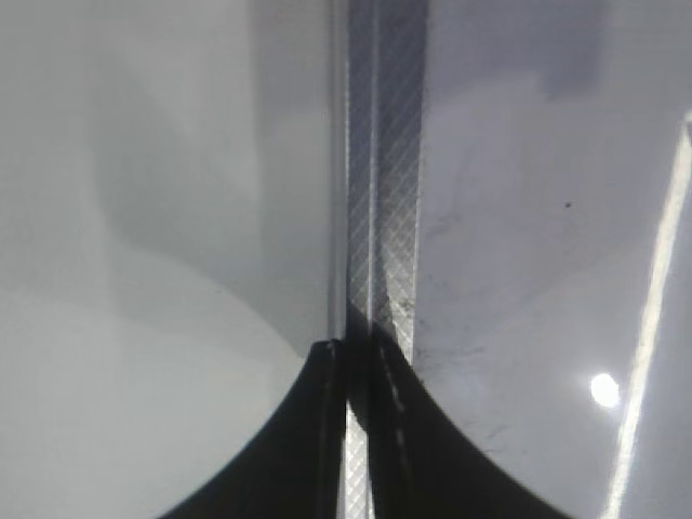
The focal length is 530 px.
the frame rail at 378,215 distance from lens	114 millimeters
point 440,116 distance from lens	114 millimeters
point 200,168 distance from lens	112 millimeters
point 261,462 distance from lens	73 millimeters
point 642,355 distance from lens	145 millimeters
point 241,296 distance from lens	123 millimeters
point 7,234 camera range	109 millimeters
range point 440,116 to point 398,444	68 millimeters
